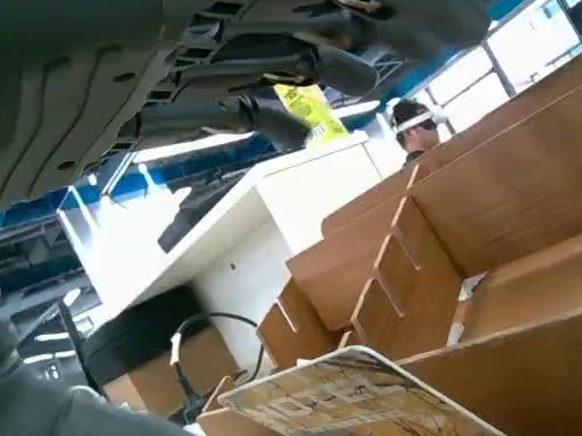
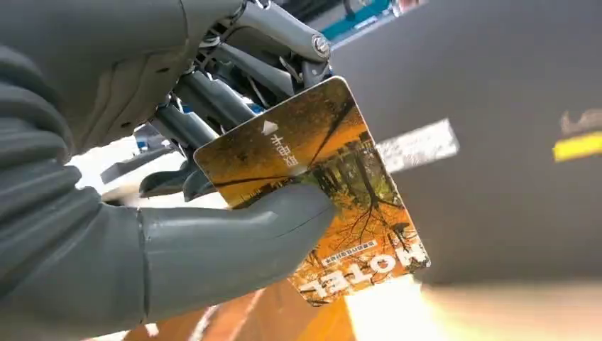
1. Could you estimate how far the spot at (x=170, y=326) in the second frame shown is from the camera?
237 mm
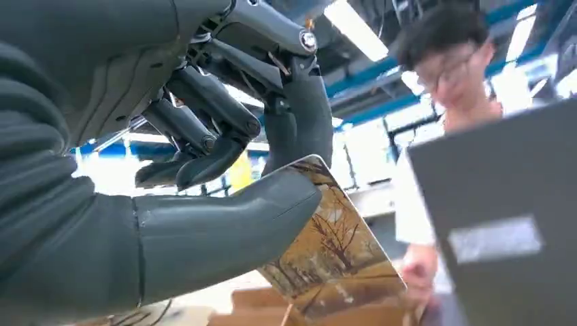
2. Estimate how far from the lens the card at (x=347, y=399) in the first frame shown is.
95 mm
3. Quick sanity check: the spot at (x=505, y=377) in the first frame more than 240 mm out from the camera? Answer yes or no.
no
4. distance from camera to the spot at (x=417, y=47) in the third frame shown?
774 mm
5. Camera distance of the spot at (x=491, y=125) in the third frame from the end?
213 mm
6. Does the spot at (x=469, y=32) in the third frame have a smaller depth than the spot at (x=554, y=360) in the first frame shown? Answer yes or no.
no
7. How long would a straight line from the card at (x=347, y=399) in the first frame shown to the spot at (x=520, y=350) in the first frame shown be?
41 mm
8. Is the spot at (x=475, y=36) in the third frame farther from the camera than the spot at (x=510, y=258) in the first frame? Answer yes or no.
yes
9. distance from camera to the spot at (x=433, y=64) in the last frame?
769 mm
